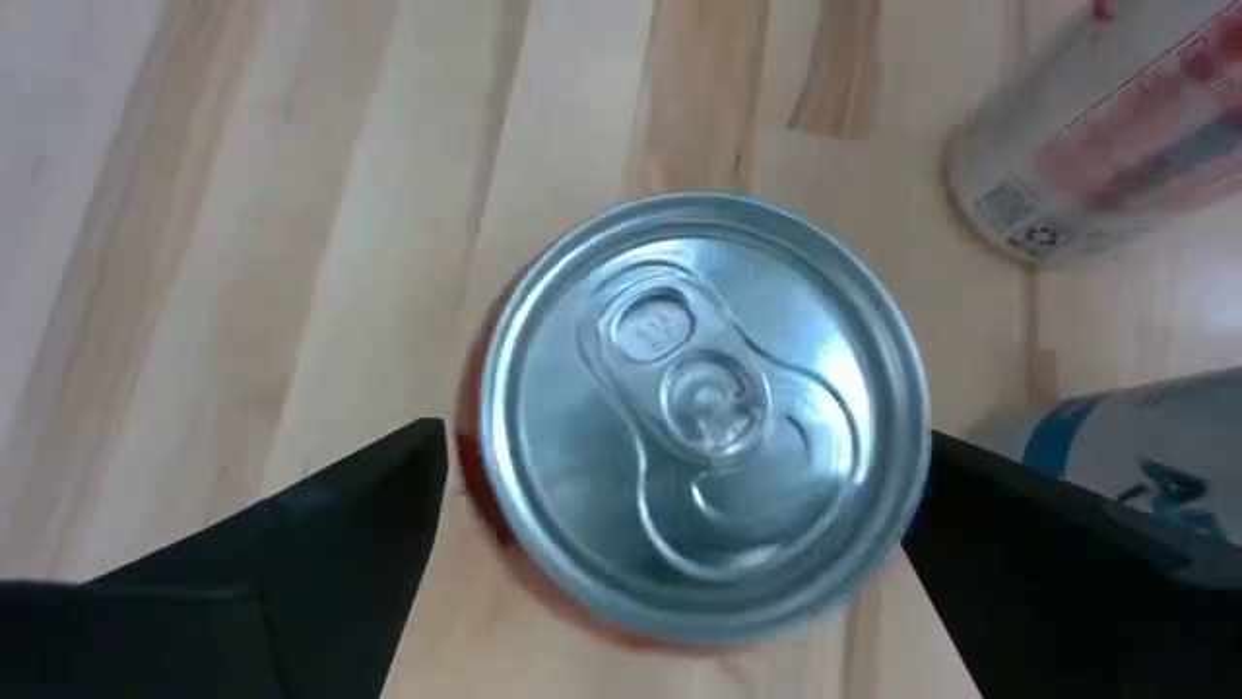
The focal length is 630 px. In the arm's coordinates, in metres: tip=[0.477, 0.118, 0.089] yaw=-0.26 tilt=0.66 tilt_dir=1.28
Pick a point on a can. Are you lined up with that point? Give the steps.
Can: pixel (695, 428)
Spot straight below the gripper: (678, 451)
Offset right in the picture ≈ -0.001 m
Offset up in the picture ≈ -0.002 m
Picture right, in the arm's axes = (cos(yaw), sin(yaw)) = (cos(-0.26), sin(-0.26)) = (0.966, -0.257)
Picture up, in the arm's axes = (-sin(yaw), cos(yaw)) = (0.257, 0.966)
Move = offset right × picture right + offset up × picture up = -0.001 × (0.966, -0.257) + (-0.002) × (0.257, 0.966) = (-0.001, -0.002) m
Goal = tip + move = (0.477, 0.118) + (-0.001, -0.002) = (0.476, 0.116) m
Distance to move = √((-0.001)² + (-0.002)²) = 0.002 m
Lined up (within 0.02 m)? 0.002 < 0.02, so yes
